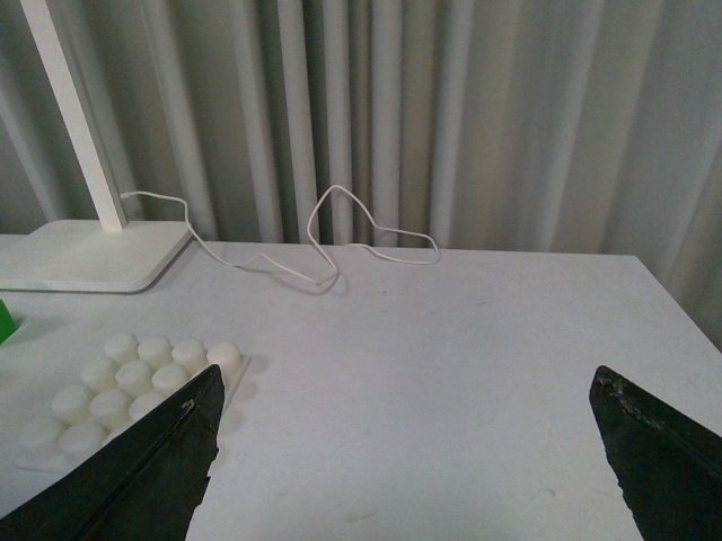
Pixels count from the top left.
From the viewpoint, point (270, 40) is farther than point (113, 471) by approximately 46 cm.
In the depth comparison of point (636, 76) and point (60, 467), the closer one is point (60, 467).
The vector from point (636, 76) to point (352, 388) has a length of 47 cm.
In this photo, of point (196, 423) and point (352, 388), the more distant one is point (352, 388).
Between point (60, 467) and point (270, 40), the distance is 48 cm.
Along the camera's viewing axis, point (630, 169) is 56 cm out.
